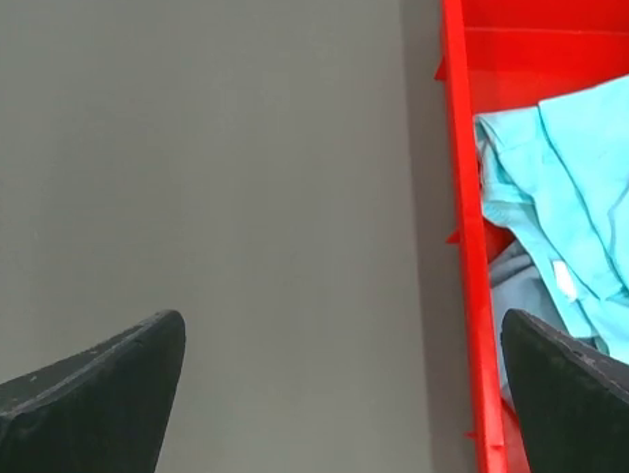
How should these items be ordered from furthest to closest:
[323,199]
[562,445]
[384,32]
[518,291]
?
[384,32]
[323,199]
[518,291]
[562,445]

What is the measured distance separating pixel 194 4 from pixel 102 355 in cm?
43.4

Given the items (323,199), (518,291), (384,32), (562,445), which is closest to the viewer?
(562,445)

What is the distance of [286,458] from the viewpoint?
0.380m

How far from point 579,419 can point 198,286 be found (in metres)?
0.343

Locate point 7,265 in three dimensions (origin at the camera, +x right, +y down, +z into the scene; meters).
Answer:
(-0.227, 0.021, 0.411)

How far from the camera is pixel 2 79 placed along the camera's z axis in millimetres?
449

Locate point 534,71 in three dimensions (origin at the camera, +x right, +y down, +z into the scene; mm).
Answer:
(197, -148, 465)

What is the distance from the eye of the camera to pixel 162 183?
0.431 m

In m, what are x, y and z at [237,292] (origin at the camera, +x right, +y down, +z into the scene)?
(-0.058, 0.042, 0.410)

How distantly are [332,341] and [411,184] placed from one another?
143 mm

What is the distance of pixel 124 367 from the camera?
11.1cm

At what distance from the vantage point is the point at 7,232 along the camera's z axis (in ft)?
1.368

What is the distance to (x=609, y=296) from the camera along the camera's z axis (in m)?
0.373

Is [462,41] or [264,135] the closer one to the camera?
[462,41]

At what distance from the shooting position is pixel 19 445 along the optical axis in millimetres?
77

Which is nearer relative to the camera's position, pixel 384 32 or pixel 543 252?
pixel 543 252

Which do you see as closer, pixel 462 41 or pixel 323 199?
pixel 462 41

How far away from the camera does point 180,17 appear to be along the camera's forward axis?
1.543ft

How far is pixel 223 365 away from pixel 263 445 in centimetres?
6.3

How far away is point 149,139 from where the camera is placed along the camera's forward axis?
44.0 cm

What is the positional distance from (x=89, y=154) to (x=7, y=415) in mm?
391

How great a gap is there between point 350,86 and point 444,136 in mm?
91
